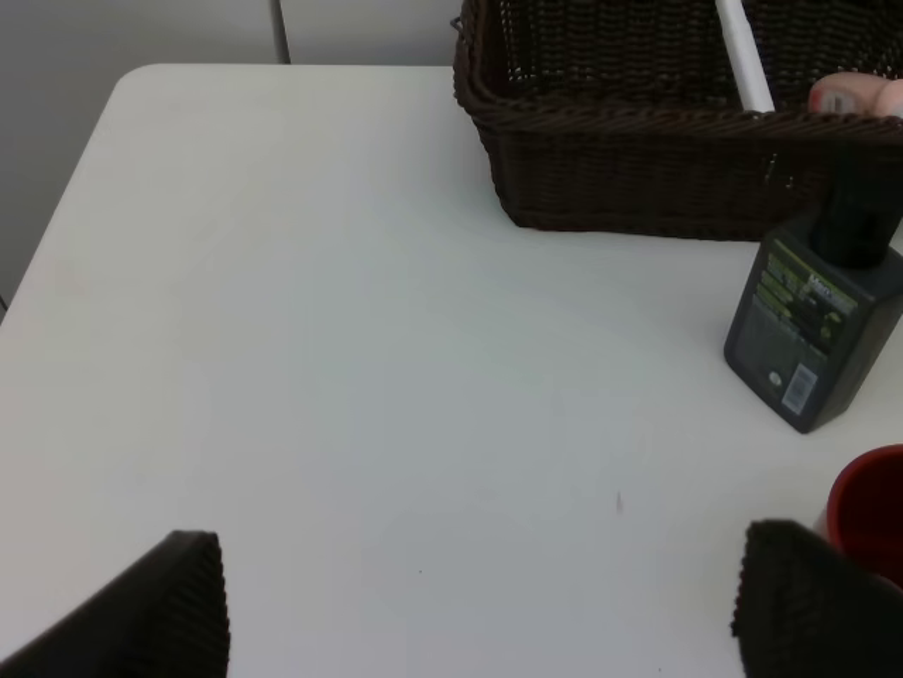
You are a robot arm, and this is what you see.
> What distance along the pointing axis separates the jaws from the deep dark brown wicker basket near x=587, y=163? Tell me briefly.
39.7 cm ahead.
> Horizontal alignment with the bottle near x=820, y=310 requires moving which way, left or right? Tell me briefly.
right
> Would the tool's pointing direction hit within 5 cm of the deep dark brown wicker basket? Return a boolean.
false
> Q: lateral offset of the red cup from the end effector's fingertips. Tell me briefly.
About 17.0 cm right, I think.
